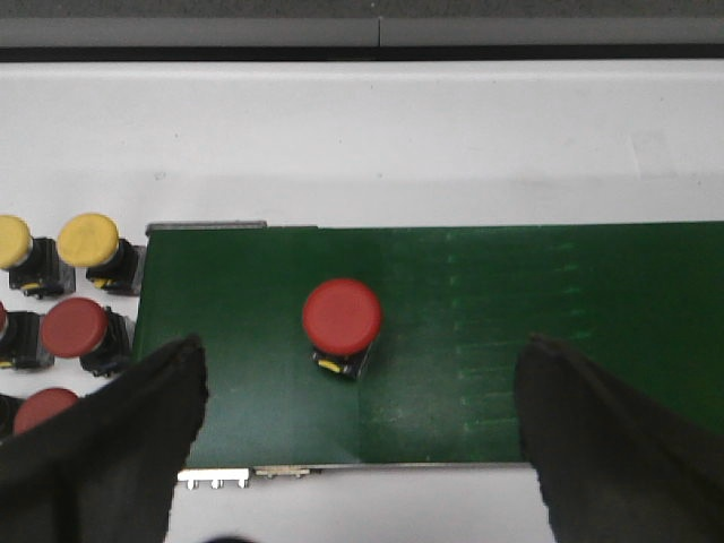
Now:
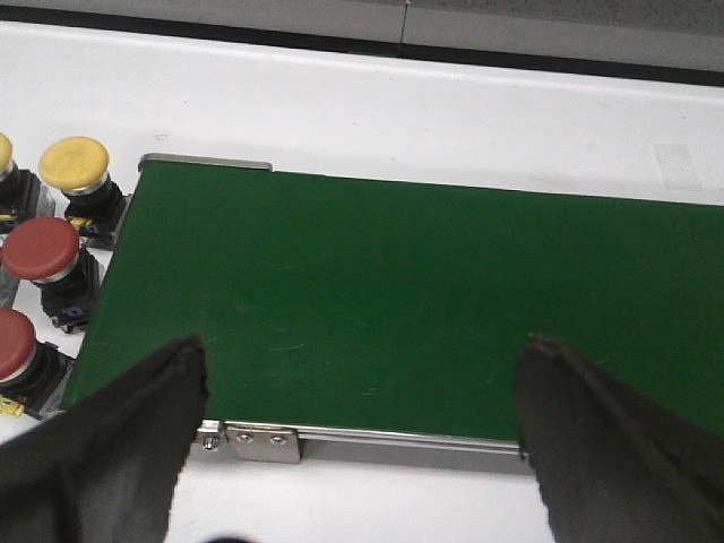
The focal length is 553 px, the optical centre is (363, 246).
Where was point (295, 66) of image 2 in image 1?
[278, 82]
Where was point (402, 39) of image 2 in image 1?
[379, 42]
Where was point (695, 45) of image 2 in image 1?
[671, 25]
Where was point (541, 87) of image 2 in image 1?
[520, 79]
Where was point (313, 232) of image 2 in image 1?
[311, 285]
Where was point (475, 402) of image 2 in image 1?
[462, 433]
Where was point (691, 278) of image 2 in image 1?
[653, 297]
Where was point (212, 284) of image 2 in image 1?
[227, 346]
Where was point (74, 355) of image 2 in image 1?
hidden
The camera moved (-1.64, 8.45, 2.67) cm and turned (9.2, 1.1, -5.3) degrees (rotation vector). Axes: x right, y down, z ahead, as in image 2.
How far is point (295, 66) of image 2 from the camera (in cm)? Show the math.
Match in image 1: (278, 82)
Lens distortion: small
Corrected for the turn = (278, 82) rotated by (-9.2, -1.1, 5.3) degrees = (281, 167)
Parallax in y = 167 − 66 = 101 px
Pixels from centre = 167 − 246 = -79 px
Depth = (focal length × move down − pixels from centre × move ahead) ÷ parallax = (553 × 8.45 − (-79) × 2.67) ÷ 101 = (4672.85 − (-210.93)) ÷ 101 = 4883.78 ÷ 101 = 48.4 cm
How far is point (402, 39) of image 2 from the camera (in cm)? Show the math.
Match in image 1: (379, 42)
Lens distortion: small
Corrected for the turn = (379, 42) rotated by (-9.2, -1.1, 5.3) degrees = (382, 140)
Parallax in y = 140 − 39 = 101 px
Pixels from centre = 140 − 246 = -106 px
Depth = (focal length × move down − pixels from centre × move ahead) ÷ parallax = (553 × 8.45 − (-106) × 2.67) ÷ 101 = (4672.85 − (-283.02)) ÷ 101 = 4955.87 ÷ 101 = 49.1 cm
